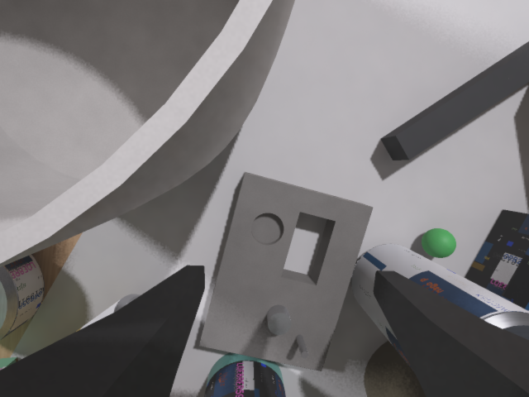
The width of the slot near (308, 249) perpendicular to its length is 1.2 inches.
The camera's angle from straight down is 8°.
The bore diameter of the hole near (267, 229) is 1.0 inches.
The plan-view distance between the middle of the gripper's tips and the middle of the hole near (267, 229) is 0.1 inches.
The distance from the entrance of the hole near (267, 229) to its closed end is 0.2 inches.
